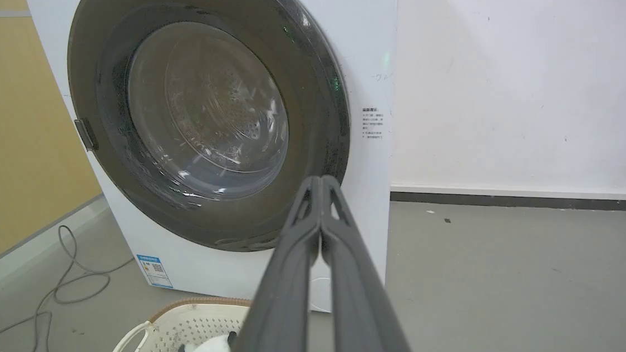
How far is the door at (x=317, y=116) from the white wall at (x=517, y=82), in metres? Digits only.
0.715
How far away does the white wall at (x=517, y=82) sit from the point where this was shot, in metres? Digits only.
0.744
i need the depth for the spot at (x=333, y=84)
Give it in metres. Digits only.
0.333
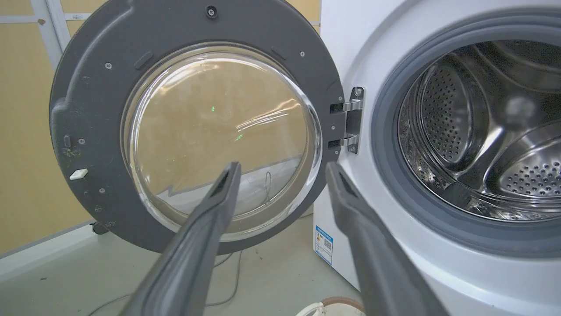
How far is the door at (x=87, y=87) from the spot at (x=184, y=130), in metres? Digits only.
0.122
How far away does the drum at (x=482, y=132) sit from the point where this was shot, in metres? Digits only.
0.554
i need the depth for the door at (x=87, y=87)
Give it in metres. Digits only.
0.252
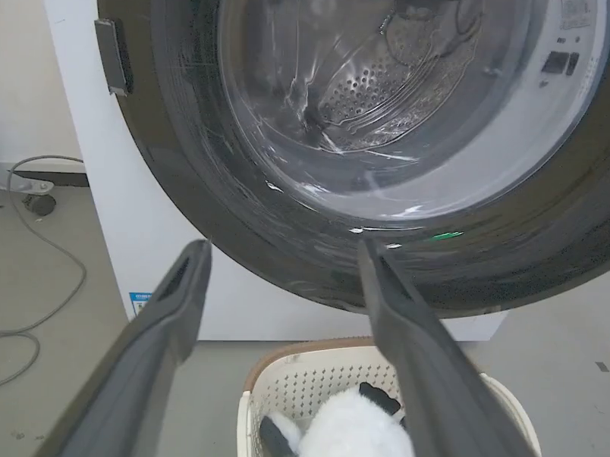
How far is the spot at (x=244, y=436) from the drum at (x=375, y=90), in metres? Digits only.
0.389
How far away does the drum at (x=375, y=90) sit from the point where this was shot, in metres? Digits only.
0.426
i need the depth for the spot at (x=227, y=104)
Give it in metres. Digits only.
0.371
